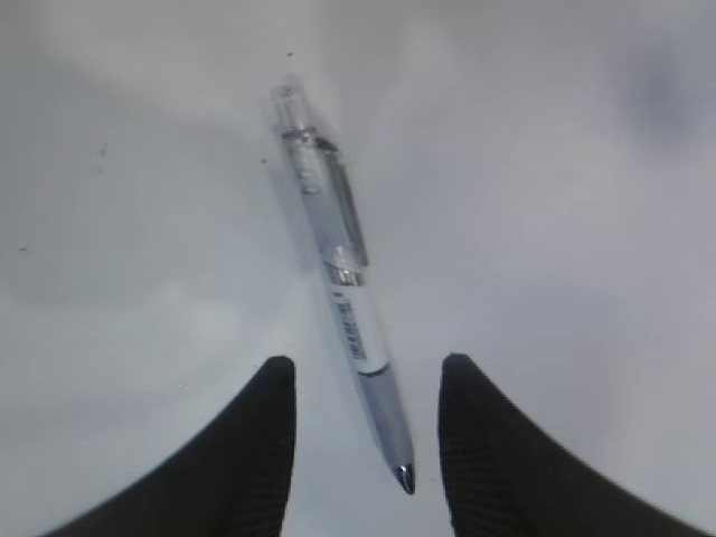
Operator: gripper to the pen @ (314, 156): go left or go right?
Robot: Looks like left.
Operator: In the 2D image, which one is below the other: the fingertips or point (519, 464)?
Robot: In the 2D image, point (519, 464) is below the fingertips.
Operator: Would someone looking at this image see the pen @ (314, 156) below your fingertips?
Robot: No.
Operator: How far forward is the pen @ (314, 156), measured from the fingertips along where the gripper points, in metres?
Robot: 0.062 metres or so.
